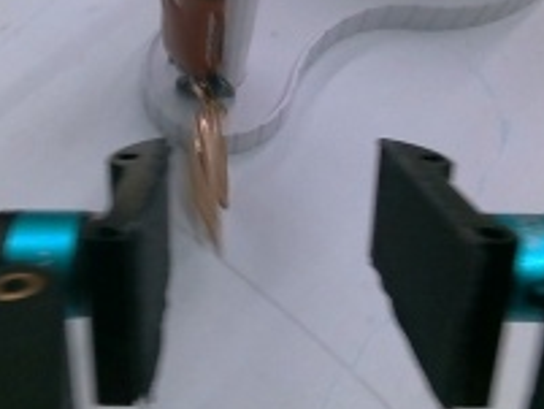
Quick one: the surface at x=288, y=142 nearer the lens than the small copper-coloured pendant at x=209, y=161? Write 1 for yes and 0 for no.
0
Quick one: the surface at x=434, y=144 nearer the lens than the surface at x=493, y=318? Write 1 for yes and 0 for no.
0
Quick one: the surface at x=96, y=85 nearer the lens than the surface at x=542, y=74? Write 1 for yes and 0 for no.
1
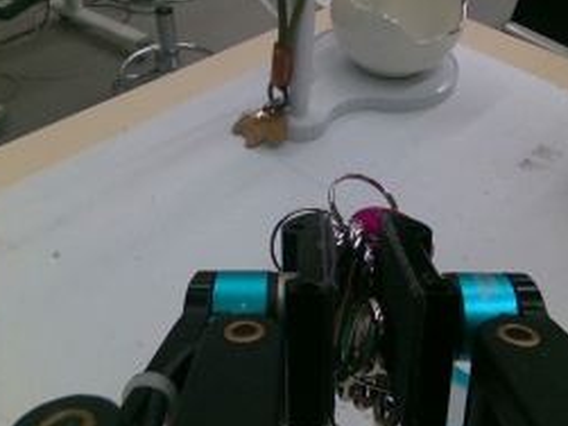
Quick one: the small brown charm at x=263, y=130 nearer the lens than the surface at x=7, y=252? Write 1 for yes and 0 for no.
0
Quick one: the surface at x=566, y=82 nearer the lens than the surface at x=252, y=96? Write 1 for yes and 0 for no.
0
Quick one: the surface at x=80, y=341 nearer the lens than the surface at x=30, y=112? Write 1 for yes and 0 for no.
1
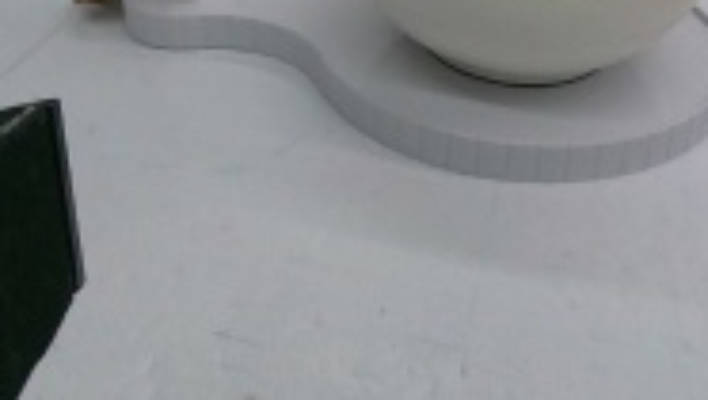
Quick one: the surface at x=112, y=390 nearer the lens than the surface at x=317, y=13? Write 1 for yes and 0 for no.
1
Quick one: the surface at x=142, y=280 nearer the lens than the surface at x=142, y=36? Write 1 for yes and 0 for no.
1
